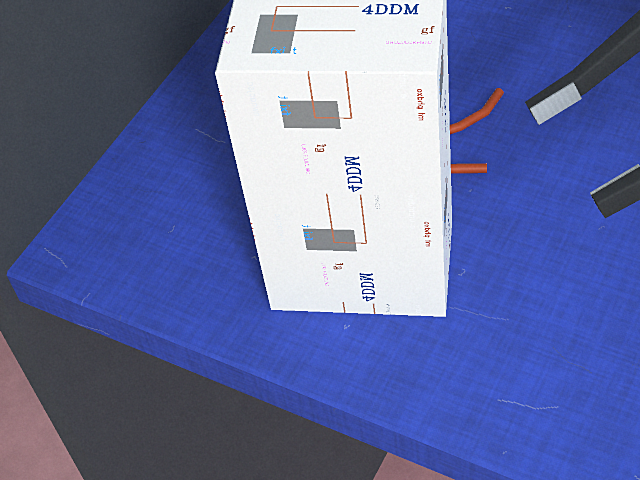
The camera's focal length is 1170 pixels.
Please report the distance between the lens and the surface at (249, 245). Measure in millimetres. A rough figure will do. Write numbers in words. -> six hundred eighty-five millimetres
What's the distance from my viewpoint to the box at (343, 150) (millimetres)? A rough figure will do. Write numbers in words. -> five hundred forty-three millimetres
The box at (343, 150) to the surface at (298, 203), how far (millimetres)? A rough figure will do. Write numbers in words. -> forty-seven millimetres
Along the viewing direction, how far away is the surface at (337, 246) (millimetres)? A rough figure will do. Write numbers in words. -> six hundred millimetres
